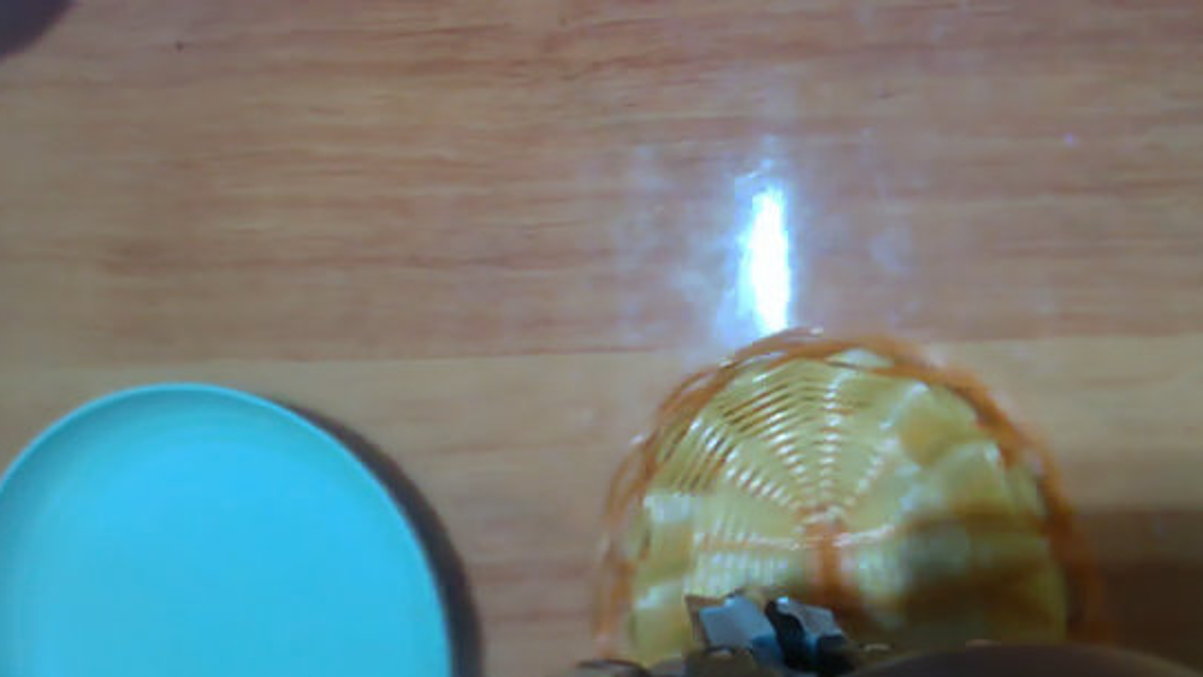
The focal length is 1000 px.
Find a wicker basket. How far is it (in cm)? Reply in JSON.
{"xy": [833, 480], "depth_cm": 32.6}
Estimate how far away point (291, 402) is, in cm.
38.1
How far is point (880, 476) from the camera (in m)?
0.322
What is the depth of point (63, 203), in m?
0.401
